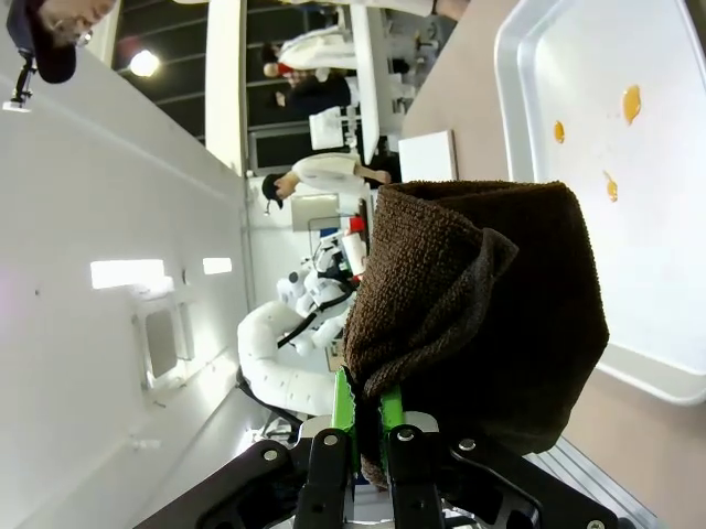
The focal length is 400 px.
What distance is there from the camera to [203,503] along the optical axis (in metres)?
0.077

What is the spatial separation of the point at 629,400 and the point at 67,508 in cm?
241.6

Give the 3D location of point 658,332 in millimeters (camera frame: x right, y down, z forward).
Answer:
(231, 46, 241)

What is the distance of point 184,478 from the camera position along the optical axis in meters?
2.932

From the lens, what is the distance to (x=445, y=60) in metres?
0.682

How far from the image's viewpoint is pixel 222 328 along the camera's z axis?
180.33 inches

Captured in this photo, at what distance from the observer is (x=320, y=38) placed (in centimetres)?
329.4

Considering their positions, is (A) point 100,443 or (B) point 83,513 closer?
(B) point 83,513

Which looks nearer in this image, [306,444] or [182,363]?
[306,444]

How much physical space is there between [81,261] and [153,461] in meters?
1.554

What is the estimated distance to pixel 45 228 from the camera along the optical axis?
176.1cm

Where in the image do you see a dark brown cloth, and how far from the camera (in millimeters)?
[474,310], 118 millimeters

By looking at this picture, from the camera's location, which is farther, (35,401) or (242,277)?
(242,277)

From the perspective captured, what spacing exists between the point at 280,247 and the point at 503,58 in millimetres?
5635

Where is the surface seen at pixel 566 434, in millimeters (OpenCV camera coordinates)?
(236, 181, 379)

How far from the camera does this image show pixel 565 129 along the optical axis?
0.345 m

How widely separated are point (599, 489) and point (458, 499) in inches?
13.20

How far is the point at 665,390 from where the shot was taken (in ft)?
0.680
